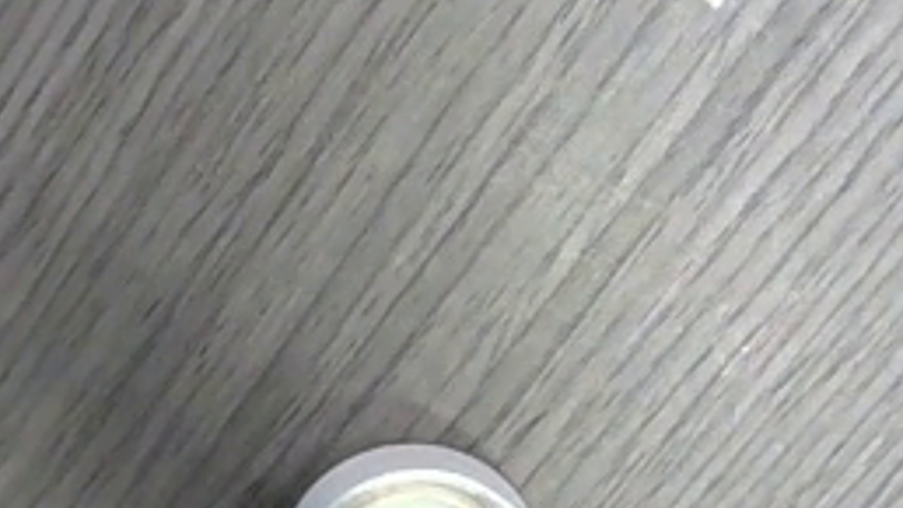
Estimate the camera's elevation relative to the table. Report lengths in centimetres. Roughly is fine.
It's 14 cm up.
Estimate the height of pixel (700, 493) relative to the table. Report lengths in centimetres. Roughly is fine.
It's 0 cm up.
